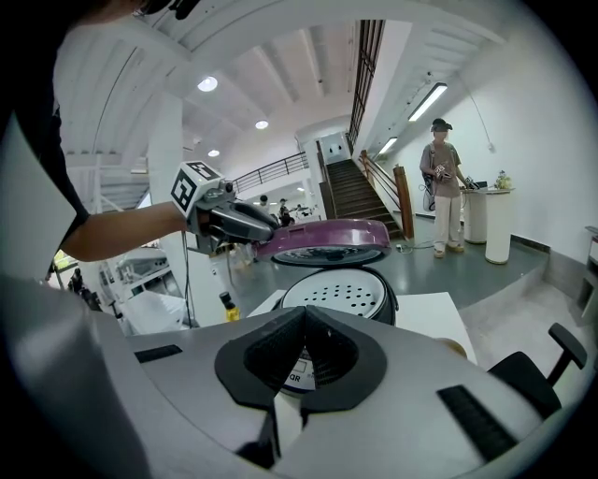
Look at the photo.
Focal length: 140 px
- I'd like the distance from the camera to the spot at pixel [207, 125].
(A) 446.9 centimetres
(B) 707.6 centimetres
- A
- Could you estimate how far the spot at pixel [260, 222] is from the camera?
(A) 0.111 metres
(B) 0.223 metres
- B
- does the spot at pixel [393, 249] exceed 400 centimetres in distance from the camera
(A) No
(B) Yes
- A
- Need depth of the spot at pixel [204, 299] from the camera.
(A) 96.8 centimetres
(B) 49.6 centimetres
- A
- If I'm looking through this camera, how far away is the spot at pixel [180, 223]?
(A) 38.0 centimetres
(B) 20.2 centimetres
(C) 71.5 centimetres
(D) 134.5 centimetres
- B
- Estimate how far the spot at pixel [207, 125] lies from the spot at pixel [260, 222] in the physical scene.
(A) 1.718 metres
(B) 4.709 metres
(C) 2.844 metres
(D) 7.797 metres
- D
